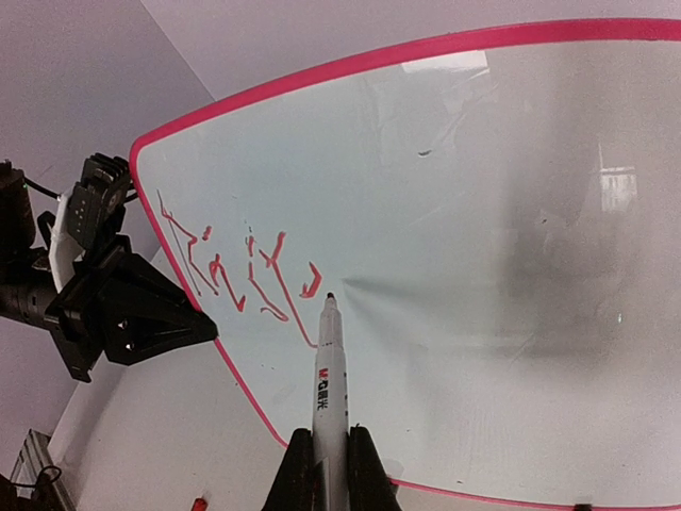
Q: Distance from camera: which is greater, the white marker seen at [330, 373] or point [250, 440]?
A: Point [250, 440]
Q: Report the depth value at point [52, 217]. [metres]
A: 0.198 m
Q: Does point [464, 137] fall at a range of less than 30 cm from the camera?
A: Yes
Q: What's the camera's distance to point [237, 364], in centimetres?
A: 24.6 cm
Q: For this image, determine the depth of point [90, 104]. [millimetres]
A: 494 mm
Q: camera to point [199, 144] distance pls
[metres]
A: 0.153 m
